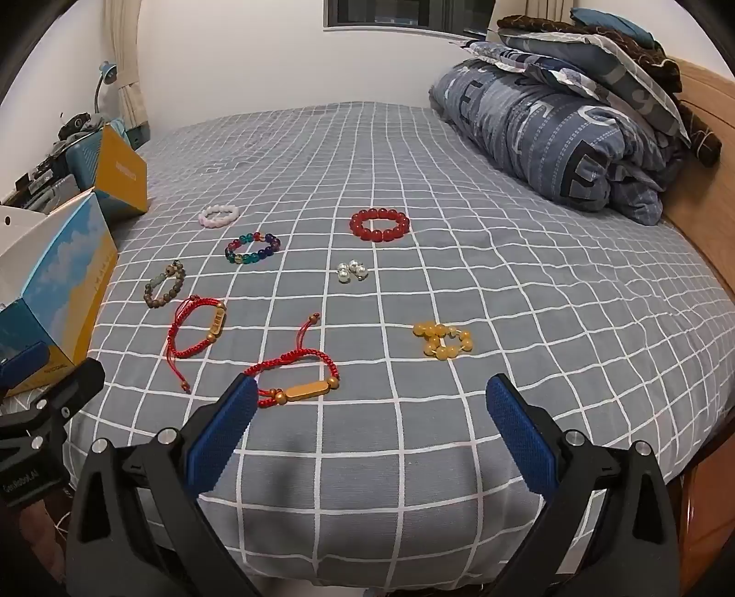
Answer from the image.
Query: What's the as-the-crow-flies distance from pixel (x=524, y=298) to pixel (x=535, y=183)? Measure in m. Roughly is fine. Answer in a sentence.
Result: The Euclidean distance from pixel (x=524, y=298) to pixel (x=535, y=183) measures 0.40 metres.
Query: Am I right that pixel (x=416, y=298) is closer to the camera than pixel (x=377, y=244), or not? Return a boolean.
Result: True
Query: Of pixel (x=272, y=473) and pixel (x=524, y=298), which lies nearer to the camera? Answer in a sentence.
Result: From the camera's viewpoint, the closer of pixel (x=272, y=473) and pixel (x=524, y=298) is pixel (x=272, y=473).
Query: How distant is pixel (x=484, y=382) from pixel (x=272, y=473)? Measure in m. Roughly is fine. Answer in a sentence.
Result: Taking depth into account, pixel (x=272, y=473) and pixel (x=484, y=382) are 0.16 metres apart.
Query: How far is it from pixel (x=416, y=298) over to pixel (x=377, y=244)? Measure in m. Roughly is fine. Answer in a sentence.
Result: Pixel (x=416, y=298) and pixel (x=377, y=244) are 0.10 metres apart.
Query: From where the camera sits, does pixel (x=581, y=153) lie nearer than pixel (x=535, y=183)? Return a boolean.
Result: True
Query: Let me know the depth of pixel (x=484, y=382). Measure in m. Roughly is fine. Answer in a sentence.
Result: Along the camera's viewing axis, pixel (x=484, y=382) is 0.19 metres out.
